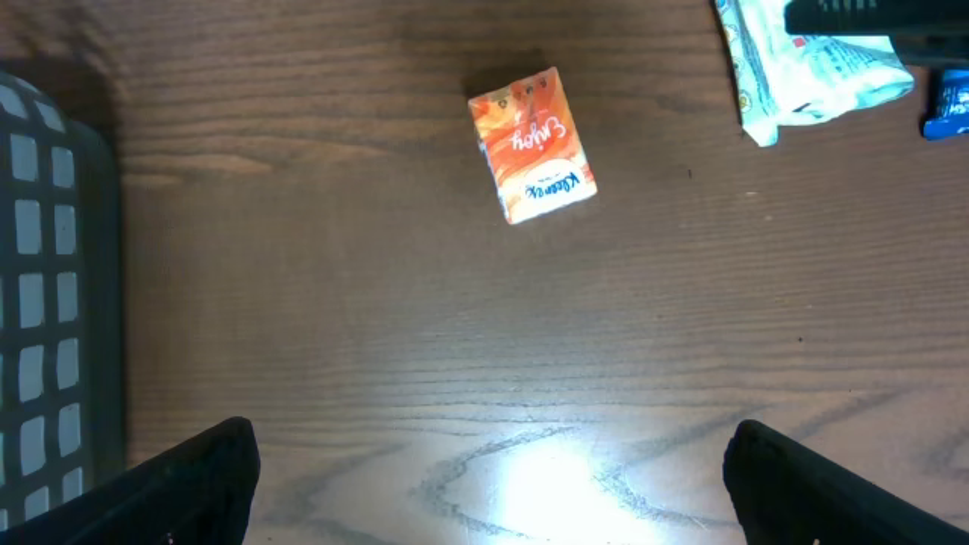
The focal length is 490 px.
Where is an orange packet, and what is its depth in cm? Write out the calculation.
Pixel: (533, 152)
Edge pixels: (510, 84), (554, 208)
Apparent span = √((554 − 510)² + (208 − 84)²) = 132 px
Physical span ≈ 7.3 cm
Depth = focal length × physical span / apparent span = 490 × 7.3 / 132 = 27.1 cm
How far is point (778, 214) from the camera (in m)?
0.294
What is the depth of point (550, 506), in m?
0.306
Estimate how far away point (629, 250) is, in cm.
30.0
